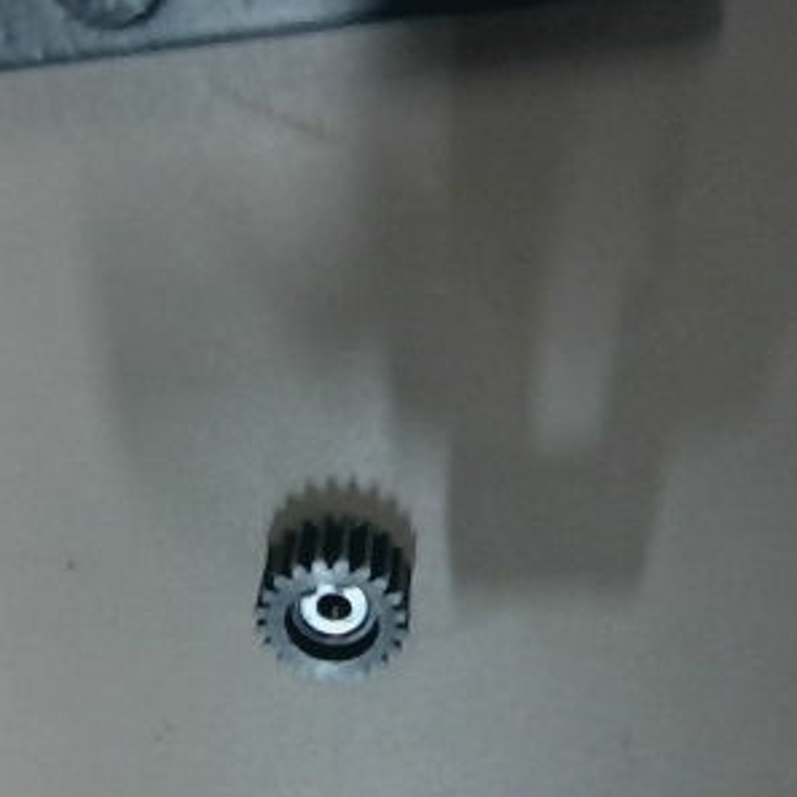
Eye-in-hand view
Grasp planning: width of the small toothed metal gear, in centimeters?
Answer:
2.0 centimetres
